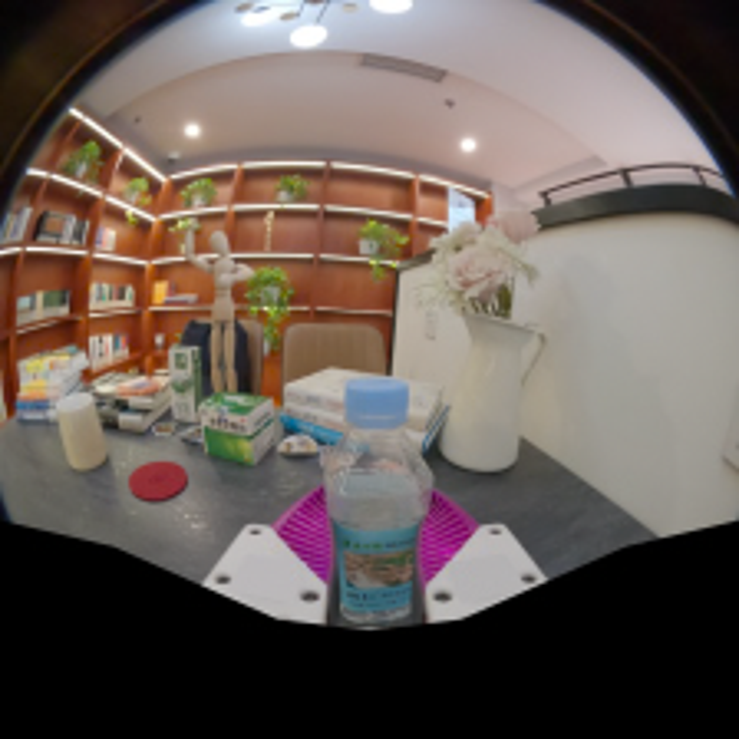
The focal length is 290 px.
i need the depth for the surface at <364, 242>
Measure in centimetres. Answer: Around 212.6 centimetres.
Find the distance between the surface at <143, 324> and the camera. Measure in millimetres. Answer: The surface at <143, 324> sits about 1969 millimetres away.
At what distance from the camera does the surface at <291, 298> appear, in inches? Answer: Depth: 90.7 inches.
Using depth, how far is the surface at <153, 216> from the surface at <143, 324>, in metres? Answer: It's about 1.003 metres.
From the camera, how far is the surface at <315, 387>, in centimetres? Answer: 44.1 centimetres, roughly.
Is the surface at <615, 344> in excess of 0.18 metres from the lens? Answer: yes
